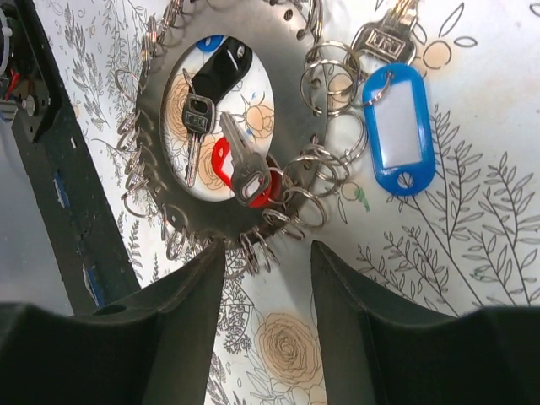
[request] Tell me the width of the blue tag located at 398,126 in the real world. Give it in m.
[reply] 0.022m.
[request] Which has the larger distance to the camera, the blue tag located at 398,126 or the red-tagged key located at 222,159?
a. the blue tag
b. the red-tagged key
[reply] b. the red-tagged key
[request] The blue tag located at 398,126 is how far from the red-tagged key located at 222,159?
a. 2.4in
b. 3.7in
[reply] b. 3.7in
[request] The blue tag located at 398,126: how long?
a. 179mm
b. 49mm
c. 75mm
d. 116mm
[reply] b. 49mm
